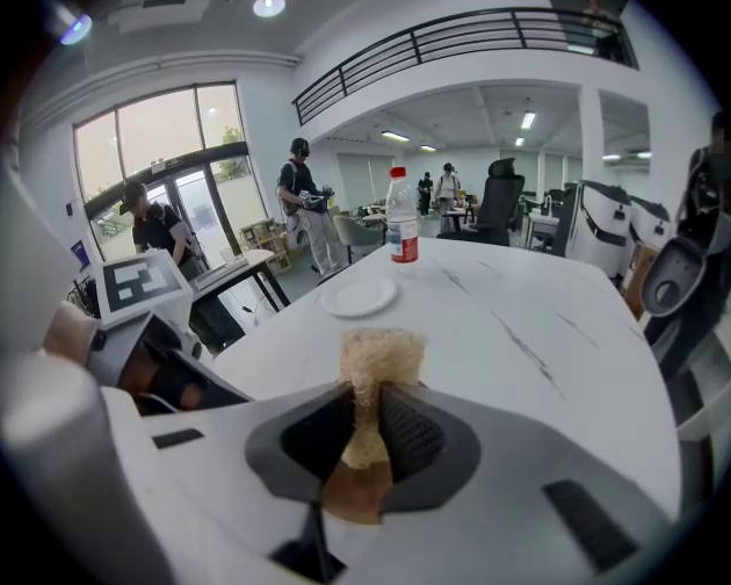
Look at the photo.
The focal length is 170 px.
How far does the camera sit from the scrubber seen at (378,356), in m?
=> 0.105 m.
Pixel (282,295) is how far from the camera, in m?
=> 1.006 m.
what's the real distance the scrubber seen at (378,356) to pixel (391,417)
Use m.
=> 0.037 m.
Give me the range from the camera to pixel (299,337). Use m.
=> 0.279 m.
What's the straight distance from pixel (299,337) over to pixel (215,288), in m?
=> 0.807 m.
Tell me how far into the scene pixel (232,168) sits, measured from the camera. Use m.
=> 2.727 m.
